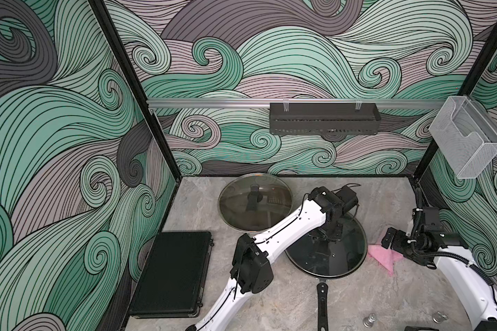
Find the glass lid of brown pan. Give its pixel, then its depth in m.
(249, 203), 0.914 m
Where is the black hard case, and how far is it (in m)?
(176, 263), 0.888 m
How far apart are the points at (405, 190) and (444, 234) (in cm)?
63.6
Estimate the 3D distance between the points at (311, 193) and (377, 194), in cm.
63.8
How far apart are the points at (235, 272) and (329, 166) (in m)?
0.797
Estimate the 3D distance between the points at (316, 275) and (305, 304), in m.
0.116
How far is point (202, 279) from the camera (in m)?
0.855
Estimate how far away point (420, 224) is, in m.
0.653
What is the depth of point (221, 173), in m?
1.278
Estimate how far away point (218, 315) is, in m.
0.619
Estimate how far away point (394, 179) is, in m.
1.240
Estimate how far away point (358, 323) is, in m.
0.809
